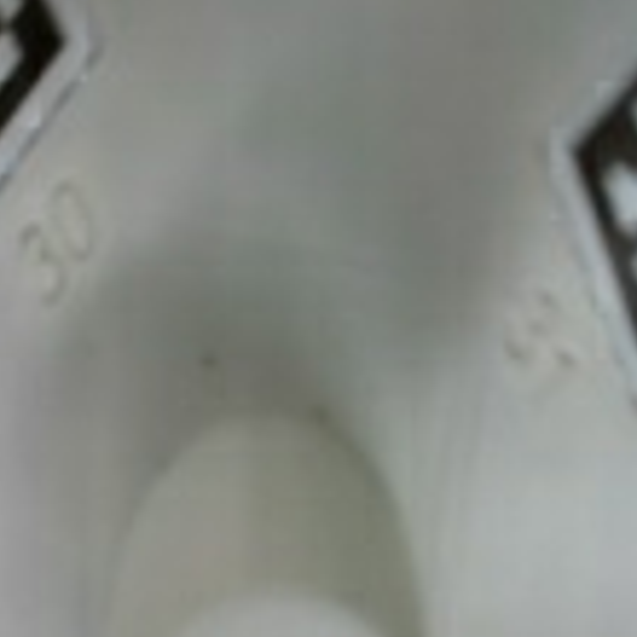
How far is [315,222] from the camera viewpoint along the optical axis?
0.361 feet

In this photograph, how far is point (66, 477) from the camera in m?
0.114

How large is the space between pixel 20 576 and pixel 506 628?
0.211ft

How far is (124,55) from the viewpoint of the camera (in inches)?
4.07

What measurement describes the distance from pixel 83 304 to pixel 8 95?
0.016 m

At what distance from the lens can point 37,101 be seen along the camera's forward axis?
10.3 cm

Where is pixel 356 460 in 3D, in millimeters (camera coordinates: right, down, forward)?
(5, 10, 116)

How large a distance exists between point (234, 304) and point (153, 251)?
0.034ft

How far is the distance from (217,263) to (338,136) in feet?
0.055

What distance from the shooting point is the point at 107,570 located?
116mm

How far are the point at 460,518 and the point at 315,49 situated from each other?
0.040m

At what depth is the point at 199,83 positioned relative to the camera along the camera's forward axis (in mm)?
105

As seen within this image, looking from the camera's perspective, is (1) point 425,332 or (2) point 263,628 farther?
(1) point 425,332

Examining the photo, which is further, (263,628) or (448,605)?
(448,605)

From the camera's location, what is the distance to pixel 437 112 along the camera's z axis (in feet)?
0.356

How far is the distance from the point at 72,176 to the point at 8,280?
1.1 cm

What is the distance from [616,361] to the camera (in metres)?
0.117

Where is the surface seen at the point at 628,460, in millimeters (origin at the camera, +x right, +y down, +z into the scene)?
(39, 10, 120)

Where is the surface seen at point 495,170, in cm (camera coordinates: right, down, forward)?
(2.1, -1.0, 11.1)

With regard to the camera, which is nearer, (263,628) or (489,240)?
(263,628)

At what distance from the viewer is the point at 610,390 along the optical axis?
118 millimetres
